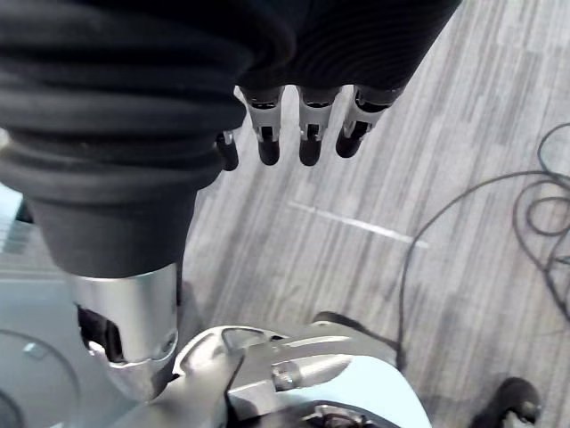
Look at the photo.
Estimate the true distance between point (246, 317) and point (46, 358). Answer in centimeters. Roughly is fine. -> 33 cm
Estimate the true distance between point (493, 382) and point (484, 197). Answer in centimeters. Roughly is fine. -> 34 cm
Estimate the true distance between point (535, 319) and point (413, 326). Answer in centimeters. Roughly is fine. -> 21 cm
distance camera point (413, 326)
Answer in centimeters. Roughly is fine. -> 51 cm
Which is closer: point (46, 358), point (535, 319)? -> point (46, 358)
Would you say point (426, 166) lies more than 20 cm from where the camera is? Yes or no? -> yes
